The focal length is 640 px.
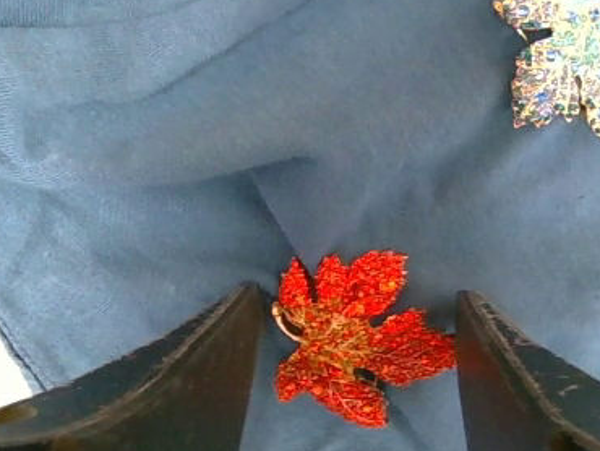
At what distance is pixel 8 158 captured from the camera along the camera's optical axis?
13.6 centimetres

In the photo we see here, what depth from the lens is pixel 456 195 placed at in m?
0.143

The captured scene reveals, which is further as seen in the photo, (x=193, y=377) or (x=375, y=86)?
(x=375, y=86)

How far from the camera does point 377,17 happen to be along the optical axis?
0.132 m

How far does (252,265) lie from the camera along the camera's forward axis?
148 millimetres

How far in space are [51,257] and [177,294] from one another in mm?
28

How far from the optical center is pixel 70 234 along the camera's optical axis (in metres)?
0.146

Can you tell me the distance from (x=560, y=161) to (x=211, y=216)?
0.081m

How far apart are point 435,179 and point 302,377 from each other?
56mm

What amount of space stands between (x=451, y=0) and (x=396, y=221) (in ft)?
0.162

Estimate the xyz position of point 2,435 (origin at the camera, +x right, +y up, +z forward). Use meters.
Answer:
(-0.029, -0.020, 0.065)

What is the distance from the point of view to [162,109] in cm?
13.7

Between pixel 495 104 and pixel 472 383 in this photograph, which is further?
pixel 495 104

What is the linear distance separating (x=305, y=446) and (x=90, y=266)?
6.9cm

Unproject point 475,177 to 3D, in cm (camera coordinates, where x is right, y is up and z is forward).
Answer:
(4.0, 1.1, 14.2)

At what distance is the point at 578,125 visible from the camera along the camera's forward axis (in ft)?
0.457

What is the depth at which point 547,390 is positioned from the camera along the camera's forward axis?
0.084 meters

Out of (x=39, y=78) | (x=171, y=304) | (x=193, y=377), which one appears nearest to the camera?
(x=193, y=377)

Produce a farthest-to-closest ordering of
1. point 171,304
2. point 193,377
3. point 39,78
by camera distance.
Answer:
1. point 171,304
2. point 39,78
3. point 193,377

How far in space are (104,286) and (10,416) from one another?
7.2cm

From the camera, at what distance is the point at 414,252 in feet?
0.480

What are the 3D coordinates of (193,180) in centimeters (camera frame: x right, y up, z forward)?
(-2.2, 1.0, 13.9)

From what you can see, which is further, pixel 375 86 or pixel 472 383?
pixel 375 86
